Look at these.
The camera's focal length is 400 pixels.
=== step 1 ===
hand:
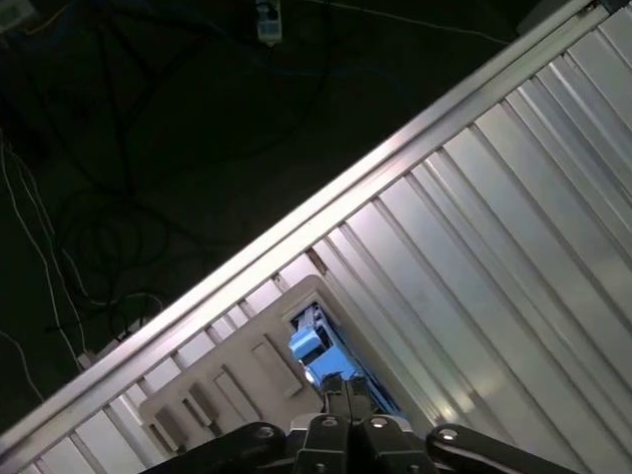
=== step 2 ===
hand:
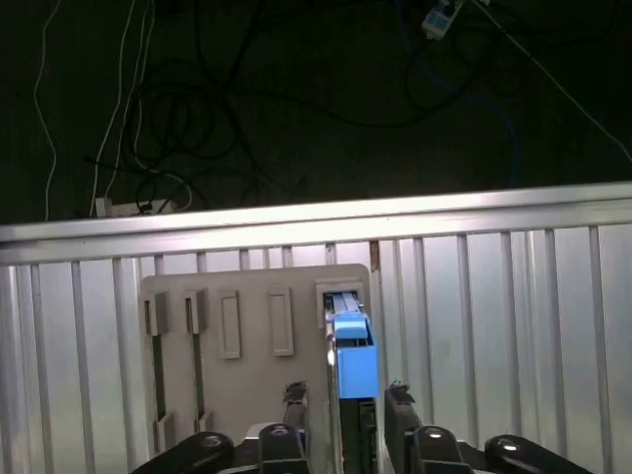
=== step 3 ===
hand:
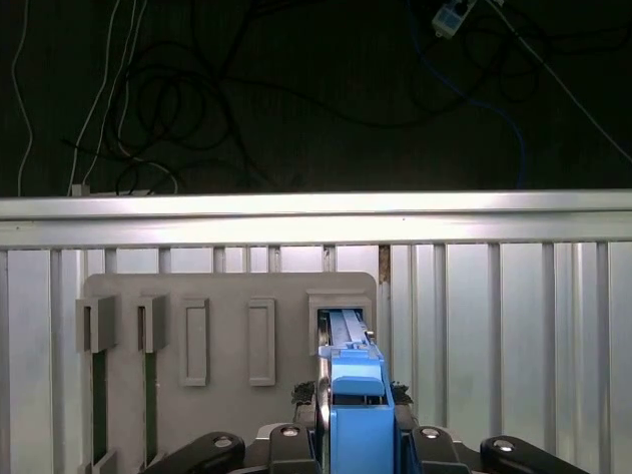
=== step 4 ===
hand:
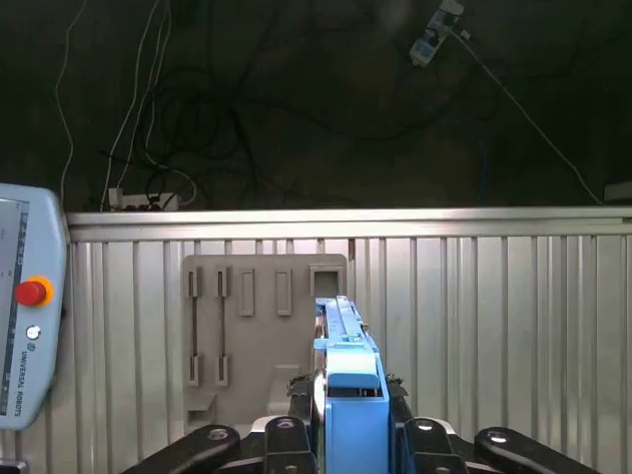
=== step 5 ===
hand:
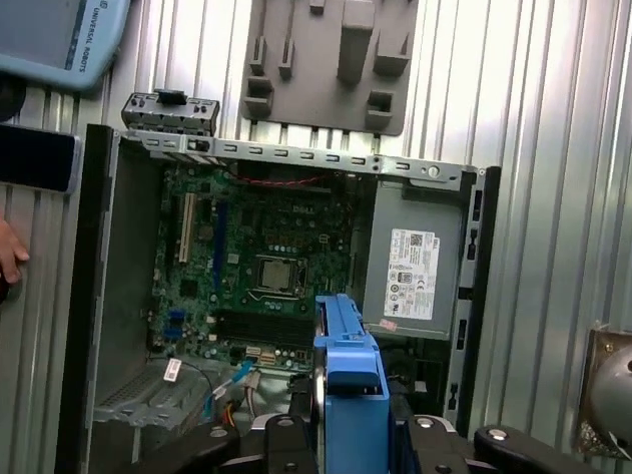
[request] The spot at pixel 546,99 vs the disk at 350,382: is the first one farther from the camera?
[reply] yes
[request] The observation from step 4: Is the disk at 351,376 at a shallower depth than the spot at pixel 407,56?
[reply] yes
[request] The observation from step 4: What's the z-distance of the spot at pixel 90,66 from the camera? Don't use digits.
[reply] one hundred thirty-five centimetres
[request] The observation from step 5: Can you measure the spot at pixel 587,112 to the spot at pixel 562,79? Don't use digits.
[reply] five centimetres
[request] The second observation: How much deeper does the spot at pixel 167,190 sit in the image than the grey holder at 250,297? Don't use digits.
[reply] eighty-six centimetres
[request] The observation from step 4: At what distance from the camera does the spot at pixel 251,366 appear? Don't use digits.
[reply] fifty centimetres
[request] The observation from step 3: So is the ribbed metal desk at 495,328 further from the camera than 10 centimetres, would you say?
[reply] yes
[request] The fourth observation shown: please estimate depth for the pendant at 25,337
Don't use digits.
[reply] forty-seven centimetres
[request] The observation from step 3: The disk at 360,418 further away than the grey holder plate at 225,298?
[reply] no
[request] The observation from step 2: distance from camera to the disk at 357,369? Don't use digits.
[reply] twenty centimetres
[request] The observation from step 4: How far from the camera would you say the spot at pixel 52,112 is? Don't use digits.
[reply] one hundred thirty-five centimetres
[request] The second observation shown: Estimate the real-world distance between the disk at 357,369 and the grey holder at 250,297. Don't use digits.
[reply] seventeen centimetres
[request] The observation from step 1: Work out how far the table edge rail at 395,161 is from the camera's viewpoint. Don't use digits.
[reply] thirty-eight centimetres
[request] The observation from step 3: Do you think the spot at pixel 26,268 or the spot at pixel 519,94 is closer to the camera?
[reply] the spot at pixel 26,268
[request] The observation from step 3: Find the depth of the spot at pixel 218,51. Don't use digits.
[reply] one hundred thirteen centimetres
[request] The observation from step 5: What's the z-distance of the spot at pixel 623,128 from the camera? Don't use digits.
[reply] fifty centimetres
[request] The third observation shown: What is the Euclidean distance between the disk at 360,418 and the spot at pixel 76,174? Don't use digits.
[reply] one hundred twenty-five centimetres
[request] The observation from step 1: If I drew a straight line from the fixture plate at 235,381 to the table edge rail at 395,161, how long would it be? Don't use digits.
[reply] twenty-five centimetres
